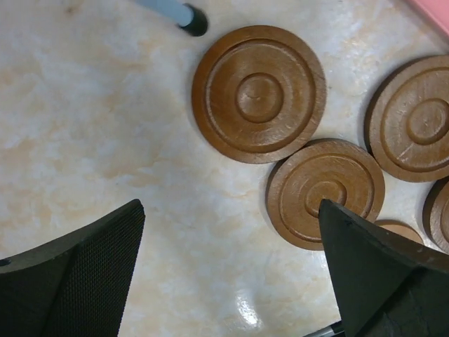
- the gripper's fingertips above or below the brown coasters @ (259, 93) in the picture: Below.
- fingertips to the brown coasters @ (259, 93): 13 cm.
